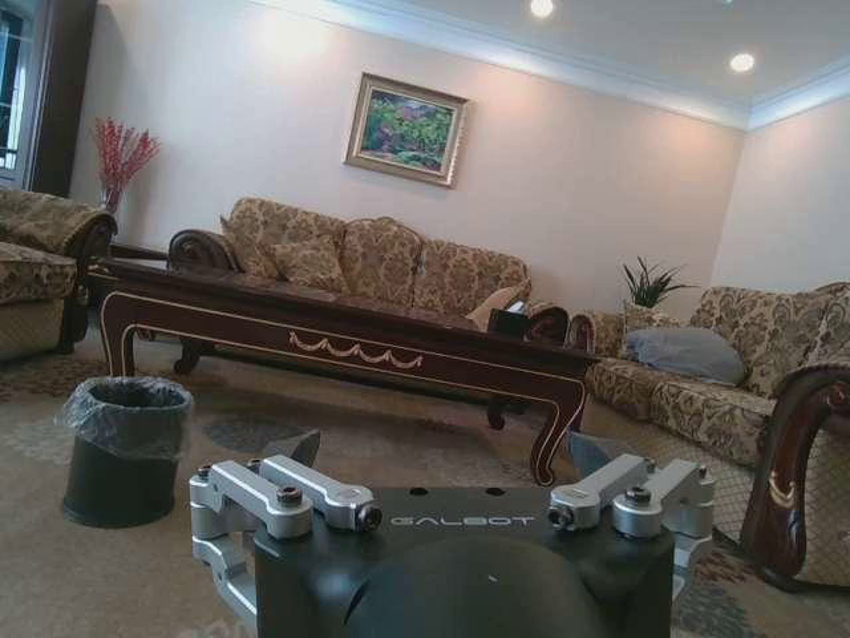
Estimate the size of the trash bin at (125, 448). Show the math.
True size ≈ 33.8 cm
Edge pixels: (125, 378), (125, 527)
Apparent size = 527 - 378 = 149 px
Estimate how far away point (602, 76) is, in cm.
385.1
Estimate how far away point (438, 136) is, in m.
3.737
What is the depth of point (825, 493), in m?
1.374
